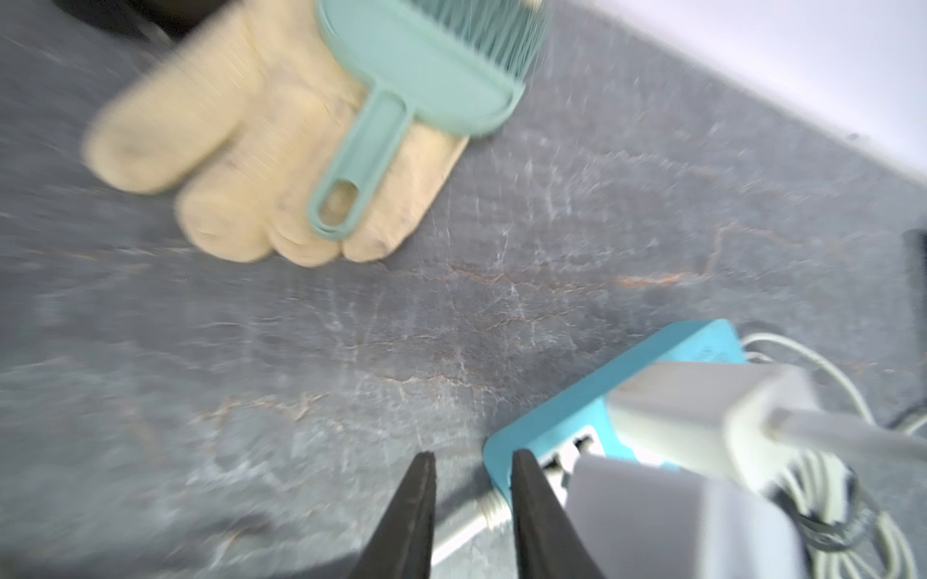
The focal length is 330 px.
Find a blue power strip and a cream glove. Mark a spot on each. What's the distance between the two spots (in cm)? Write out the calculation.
Blue power strip: at (687, 340), depth ~ 17.9 cm
Cream glove: at (252, 91), depth ~ 15.6 cm
Offset across the image ~ 25.2 cm
Depth offset = 17.9 - 15.6 = 2.3 cm
Total distance = sqrt(offset across the image**2 + depth offset**2) = sqrt(25.2**2 + 2.3**2) = 25.3 cm
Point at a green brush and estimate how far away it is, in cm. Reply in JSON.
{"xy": [442, 57], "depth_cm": 18.2}
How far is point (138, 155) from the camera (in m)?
0.136
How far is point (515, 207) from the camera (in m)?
0.197
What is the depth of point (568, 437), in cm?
15.0
